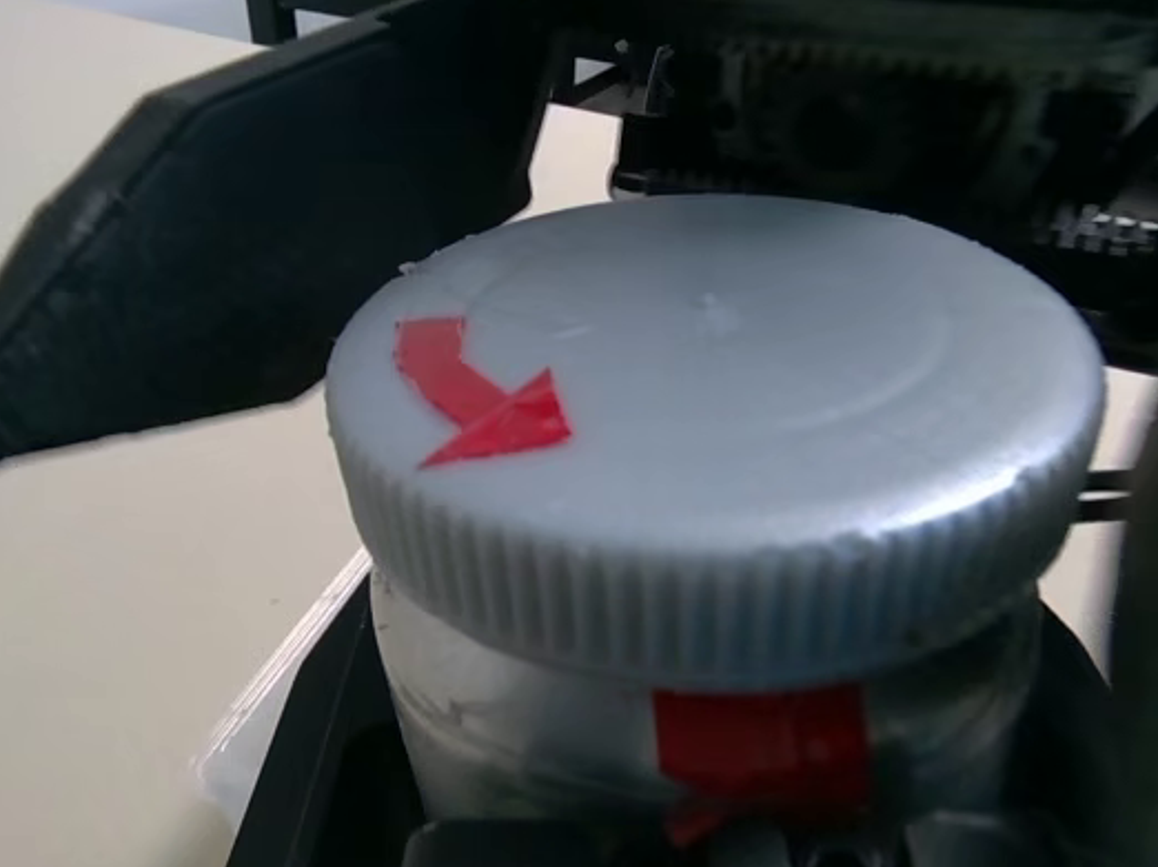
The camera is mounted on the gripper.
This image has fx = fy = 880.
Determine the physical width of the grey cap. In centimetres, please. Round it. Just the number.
5
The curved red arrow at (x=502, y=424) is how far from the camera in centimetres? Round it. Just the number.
6
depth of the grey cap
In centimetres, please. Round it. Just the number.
6
